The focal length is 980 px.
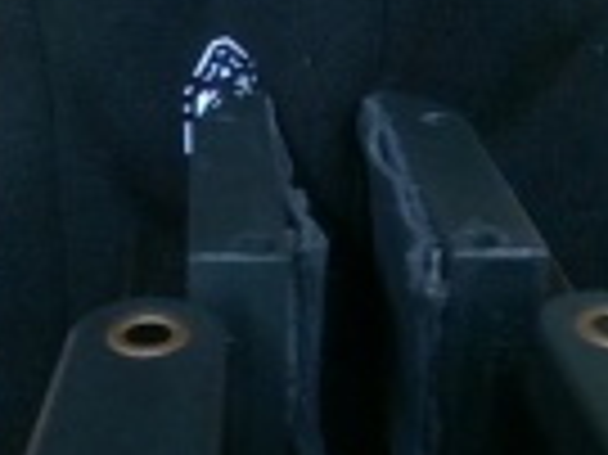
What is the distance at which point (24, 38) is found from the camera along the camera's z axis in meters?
0.106

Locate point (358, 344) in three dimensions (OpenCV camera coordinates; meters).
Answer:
(0.005, 0.011, 0.094)

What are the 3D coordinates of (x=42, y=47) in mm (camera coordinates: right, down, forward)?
(-29, -20, 105)

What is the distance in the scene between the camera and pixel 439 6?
0.111 m

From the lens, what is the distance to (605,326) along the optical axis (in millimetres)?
73

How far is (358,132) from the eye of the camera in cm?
9.9

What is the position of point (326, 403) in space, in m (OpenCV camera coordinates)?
(0.002, 0.016, 0.094)

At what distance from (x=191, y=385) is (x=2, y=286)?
0.145 ft

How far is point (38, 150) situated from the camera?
0.103 metres

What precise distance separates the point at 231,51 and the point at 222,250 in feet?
0.129

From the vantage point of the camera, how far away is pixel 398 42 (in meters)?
0.109

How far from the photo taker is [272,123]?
96 mm

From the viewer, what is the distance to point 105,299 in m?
0.102

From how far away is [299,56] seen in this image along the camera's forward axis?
10.6 cm

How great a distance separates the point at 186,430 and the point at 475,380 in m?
0.028
